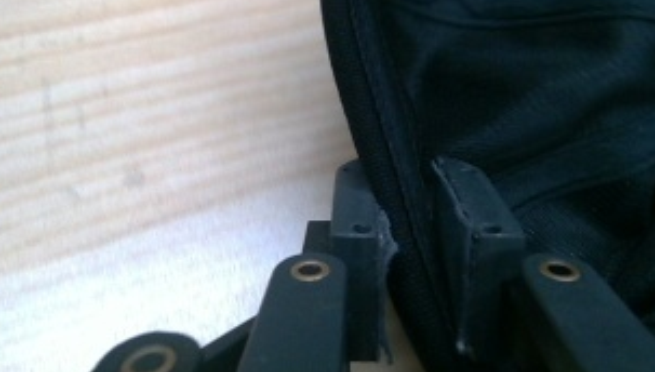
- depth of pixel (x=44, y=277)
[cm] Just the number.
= 12.2
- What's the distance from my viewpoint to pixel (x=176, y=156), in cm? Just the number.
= 13.6
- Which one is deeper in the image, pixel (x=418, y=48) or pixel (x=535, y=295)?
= pixel (x=418, y=48)
